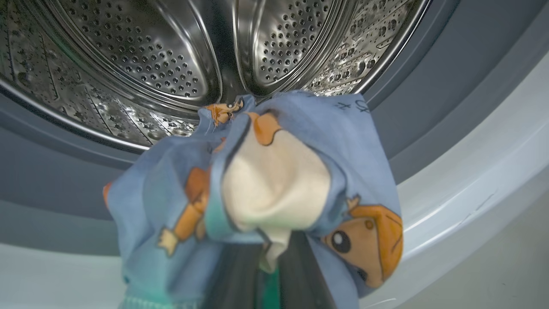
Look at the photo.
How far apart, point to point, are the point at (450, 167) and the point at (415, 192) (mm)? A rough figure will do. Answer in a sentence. It's about 28 mm.
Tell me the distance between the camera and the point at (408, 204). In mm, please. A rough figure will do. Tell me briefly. Around 156 mm.
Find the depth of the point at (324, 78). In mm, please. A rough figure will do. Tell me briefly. Estimated at 376 mm.
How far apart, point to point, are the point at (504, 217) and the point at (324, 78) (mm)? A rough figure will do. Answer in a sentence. I get 297 mm.
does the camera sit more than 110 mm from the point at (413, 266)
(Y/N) Y
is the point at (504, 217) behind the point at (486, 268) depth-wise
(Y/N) N
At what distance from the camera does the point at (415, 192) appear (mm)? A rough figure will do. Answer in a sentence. I'd say 148 mm.
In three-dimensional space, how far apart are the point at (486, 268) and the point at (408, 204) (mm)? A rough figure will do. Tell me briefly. Approximately 522 mm.
